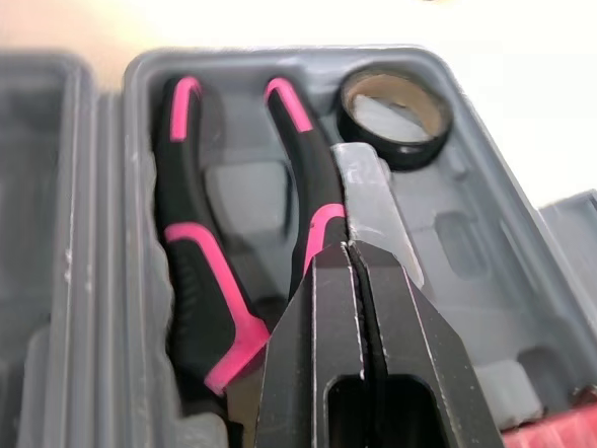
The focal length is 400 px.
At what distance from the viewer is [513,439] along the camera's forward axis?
8.3 centimetres

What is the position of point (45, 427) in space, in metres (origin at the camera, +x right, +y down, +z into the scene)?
(-0.052, 0.042, 0.080)

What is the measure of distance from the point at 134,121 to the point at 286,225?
0.177ft

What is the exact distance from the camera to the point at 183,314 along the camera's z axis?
0.301ft

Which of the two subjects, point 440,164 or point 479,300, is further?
point 440,164

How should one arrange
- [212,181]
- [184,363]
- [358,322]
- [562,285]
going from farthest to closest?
[212,181]
[562,285]
[184,363]
[358,322]

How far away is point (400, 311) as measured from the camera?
6.4 centimetres

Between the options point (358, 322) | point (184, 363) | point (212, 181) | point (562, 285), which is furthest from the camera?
point (212, 181)

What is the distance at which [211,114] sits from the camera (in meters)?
0.138

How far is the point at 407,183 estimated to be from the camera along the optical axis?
5.31 inches

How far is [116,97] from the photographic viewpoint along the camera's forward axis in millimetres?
118

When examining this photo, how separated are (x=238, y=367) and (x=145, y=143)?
70 mm

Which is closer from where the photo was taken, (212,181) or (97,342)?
(97,342)

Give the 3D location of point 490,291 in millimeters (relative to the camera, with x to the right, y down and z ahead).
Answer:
(59, 21, 118)

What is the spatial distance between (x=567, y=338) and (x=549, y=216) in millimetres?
38

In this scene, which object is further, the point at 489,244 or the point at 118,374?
the point at 489,244

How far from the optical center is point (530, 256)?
117 millimetres

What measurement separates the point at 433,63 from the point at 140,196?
115mm

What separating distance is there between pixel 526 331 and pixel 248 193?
9.4 centimetres

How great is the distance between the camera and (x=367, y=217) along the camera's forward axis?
0.113 meters

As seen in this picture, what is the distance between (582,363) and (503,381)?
1.08 inches

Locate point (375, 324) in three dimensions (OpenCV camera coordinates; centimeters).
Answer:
(1.2, 1.6, 6.2)

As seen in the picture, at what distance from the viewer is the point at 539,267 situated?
115 mm
